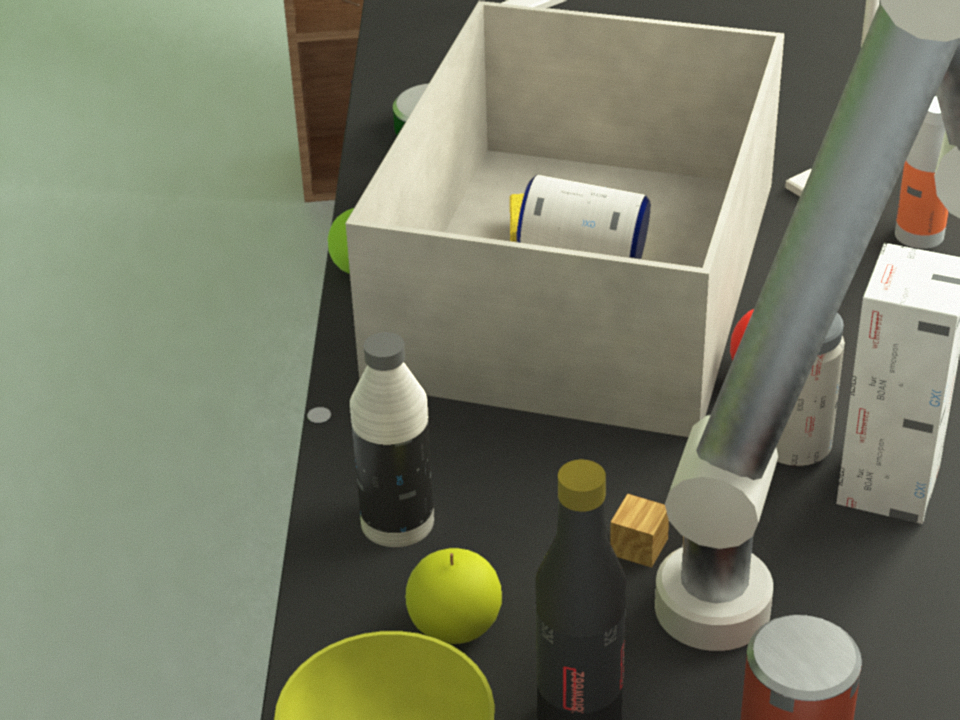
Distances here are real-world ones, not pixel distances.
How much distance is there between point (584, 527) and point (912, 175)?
69.0 centimetres

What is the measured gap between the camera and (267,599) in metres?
2.462

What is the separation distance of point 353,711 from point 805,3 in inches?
46.01

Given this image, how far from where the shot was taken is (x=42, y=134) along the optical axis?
343.9 cm

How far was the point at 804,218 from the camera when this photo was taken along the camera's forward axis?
3.630ft

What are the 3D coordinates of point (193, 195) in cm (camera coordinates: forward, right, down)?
(325.8, -51.6, -29.6)

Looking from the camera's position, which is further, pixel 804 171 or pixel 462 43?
pixel 804 171

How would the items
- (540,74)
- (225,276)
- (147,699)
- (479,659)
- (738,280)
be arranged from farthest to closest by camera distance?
1. (225,276)
2. (147,699)
3. (540,74)
4. (738,280)
5. (479,659)

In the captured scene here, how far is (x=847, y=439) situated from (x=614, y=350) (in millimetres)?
204

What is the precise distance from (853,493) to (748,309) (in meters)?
0.272

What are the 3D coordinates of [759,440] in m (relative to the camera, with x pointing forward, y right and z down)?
(1.217, 0.188, 0.054)

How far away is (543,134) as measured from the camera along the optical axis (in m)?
1.847

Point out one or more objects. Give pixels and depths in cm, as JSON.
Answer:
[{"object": "block", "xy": [639, 530], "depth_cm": 138.2}]

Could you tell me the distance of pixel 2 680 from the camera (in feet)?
7.745

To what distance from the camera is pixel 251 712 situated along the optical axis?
2.307 meters

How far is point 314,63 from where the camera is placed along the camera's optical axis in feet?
10.761

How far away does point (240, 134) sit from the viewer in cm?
341.9

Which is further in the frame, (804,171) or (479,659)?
(804,171)
